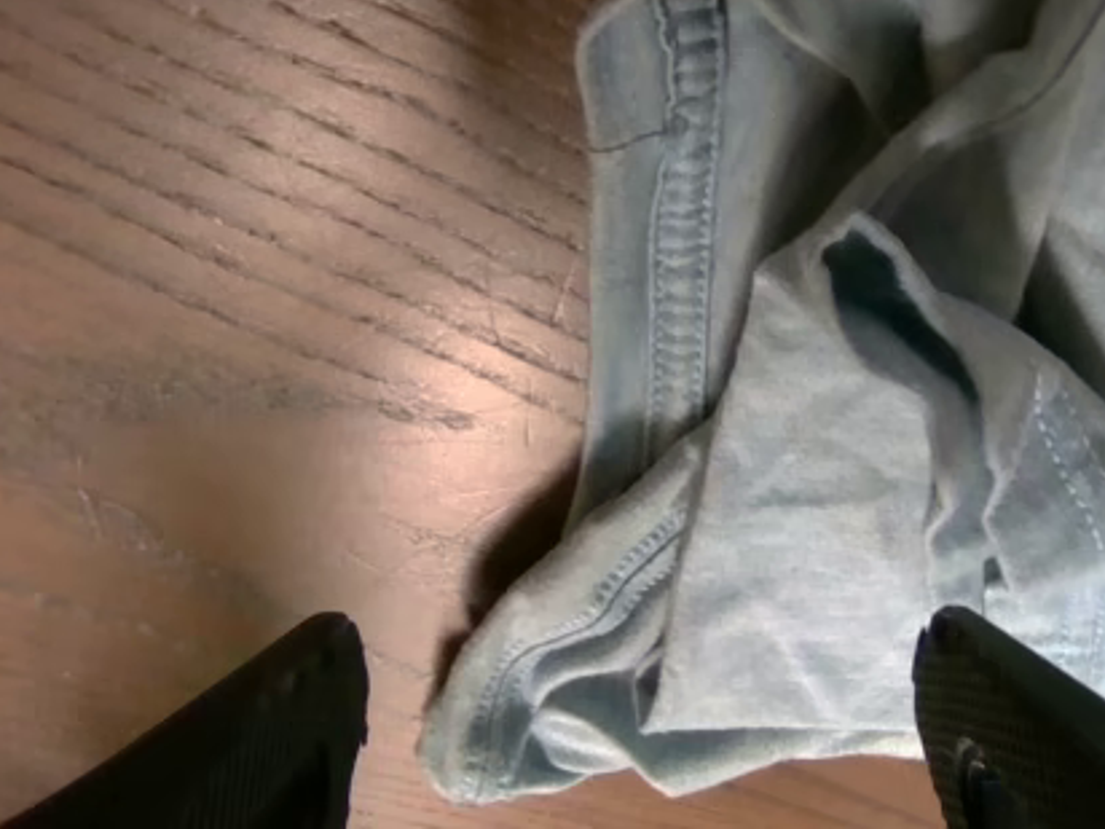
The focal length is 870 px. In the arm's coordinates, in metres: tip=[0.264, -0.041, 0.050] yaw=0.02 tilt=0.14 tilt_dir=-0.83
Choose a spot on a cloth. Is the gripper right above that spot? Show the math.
Cloth: at (1044, 197)
Where the gripper would land: (606, 360)
Offset right in the image ≈ 0.064 m
Offset up in the image ≈ 0.031 m
Image right, in the arm's axes = (cos(yaw), sin(yaw)) = (cos(0.02), sin(0.02)) = (1.000, 0.020)
Image up, in the arm's axes = (-sin(yaw), cos(yaw)) = (-0.020, 1.000)
Move = offset right × image right + offset up × image up = 0.064 × (1.000, 0.020) + 0.031 × (-0.020, 1.000) = (0.063, 0.032) m
Target = tip + move = (0.264, -0.041) + (0.063, 0.032) = (0.327, -0.009) m
Length of the move = √(0.063² + 0.032²) = 0.071 m
Lined up (within 0.02 m)? 0.071 ≥ 0.02, so no
